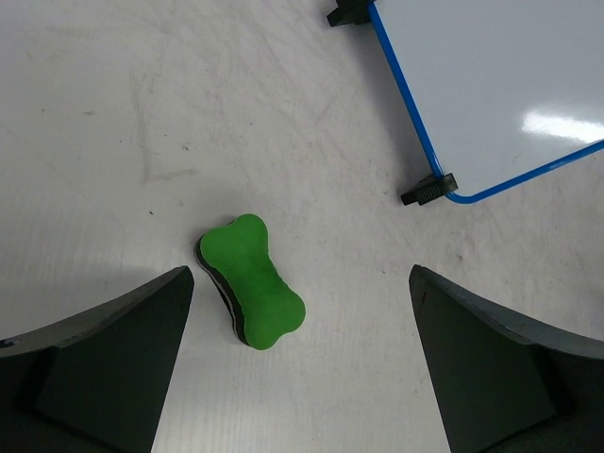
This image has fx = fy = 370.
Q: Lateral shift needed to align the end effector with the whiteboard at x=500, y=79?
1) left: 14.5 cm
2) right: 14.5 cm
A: 2) right: 14.5 cm
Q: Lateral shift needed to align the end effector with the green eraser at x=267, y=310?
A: Left: 1.8 cm.
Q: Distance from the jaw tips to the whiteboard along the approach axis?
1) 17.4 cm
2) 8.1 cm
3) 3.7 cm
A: 1) 17.4 cm
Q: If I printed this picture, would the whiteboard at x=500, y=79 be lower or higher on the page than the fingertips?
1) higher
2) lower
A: 1) higher
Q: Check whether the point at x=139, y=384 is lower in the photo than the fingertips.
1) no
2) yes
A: 2) yes
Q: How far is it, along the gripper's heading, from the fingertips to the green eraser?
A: 1.4 cm.
